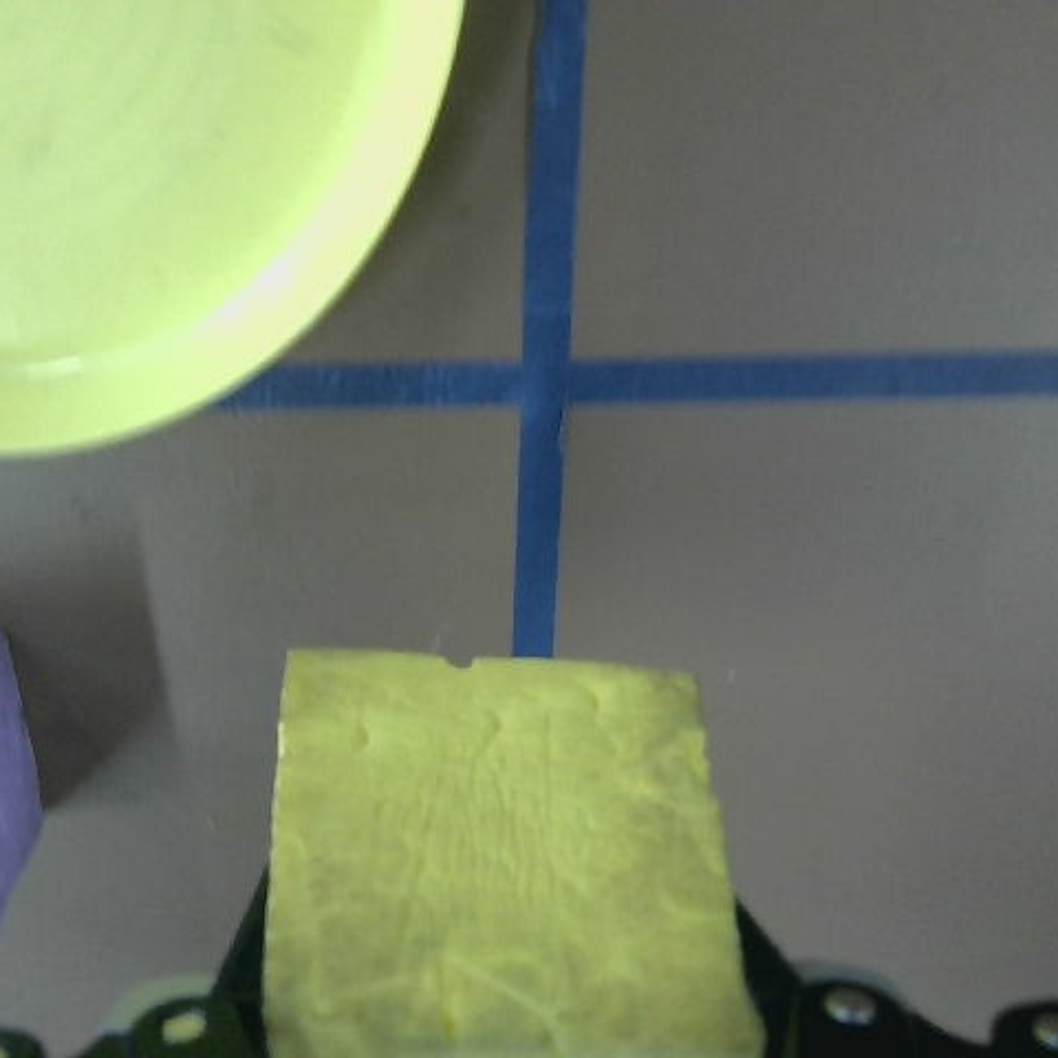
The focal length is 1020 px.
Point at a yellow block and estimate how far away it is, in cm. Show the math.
Pixel: (501, 876)
Edges: (272, 855), (724, 855)
Size in pixels = 724 - 272 = 452 px
Physical size ≈ 5.8 cm
Distance from the camera = focal length * physical size / size in pixels = 1020 * 5.8 / 452 = 13.1 cm
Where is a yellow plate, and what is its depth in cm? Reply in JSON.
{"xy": [1, 225], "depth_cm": 19.7}
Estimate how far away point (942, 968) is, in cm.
30.0
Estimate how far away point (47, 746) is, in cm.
26.2
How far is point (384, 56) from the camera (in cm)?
17.6
